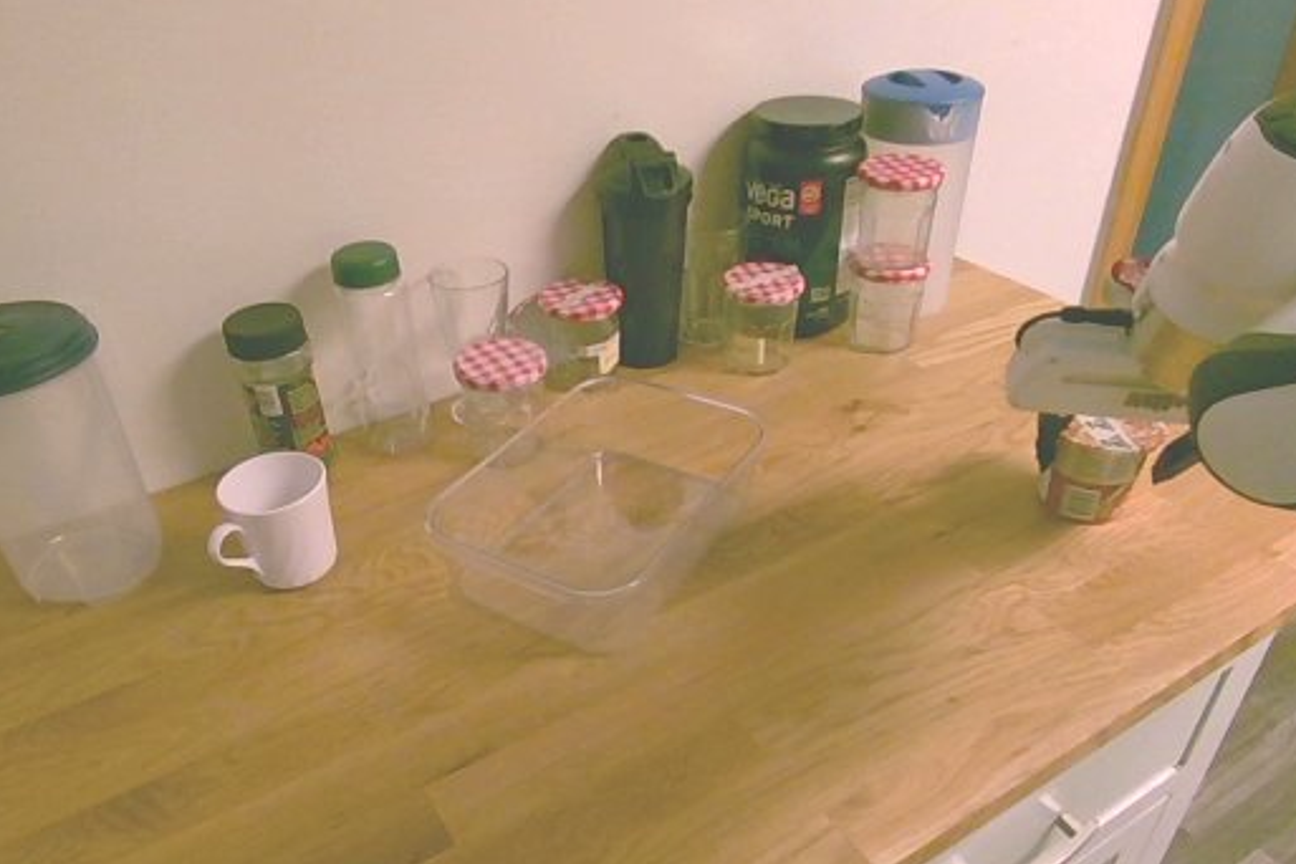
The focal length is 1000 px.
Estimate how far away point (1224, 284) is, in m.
0.545
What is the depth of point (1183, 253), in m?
0.558
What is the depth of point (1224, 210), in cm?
52.1
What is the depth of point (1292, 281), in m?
0.527
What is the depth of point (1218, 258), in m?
0.537
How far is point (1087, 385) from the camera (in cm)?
67.4
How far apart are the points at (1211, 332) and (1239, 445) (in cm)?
11.6
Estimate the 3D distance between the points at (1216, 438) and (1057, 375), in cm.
17.6
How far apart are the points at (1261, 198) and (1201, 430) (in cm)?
11.8
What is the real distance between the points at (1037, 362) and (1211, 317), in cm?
11.1
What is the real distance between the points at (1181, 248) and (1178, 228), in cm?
1.2
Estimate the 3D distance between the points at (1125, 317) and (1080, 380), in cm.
5.5
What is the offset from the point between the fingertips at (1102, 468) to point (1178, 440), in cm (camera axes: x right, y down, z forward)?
3.5, -1.9, -4.2
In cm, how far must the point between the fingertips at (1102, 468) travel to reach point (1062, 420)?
9.4
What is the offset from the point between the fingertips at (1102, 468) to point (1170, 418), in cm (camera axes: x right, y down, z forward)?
-0.6, -3.1, -10.2
